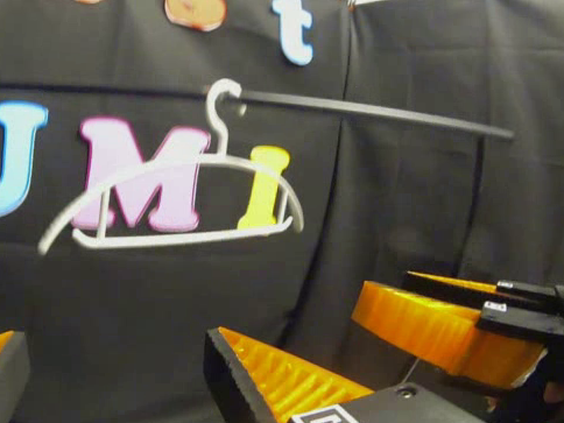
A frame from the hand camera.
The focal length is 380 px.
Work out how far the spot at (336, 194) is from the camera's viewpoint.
115.7 cm
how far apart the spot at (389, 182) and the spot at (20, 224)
102.3 cm
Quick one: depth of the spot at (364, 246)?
117.0 cm
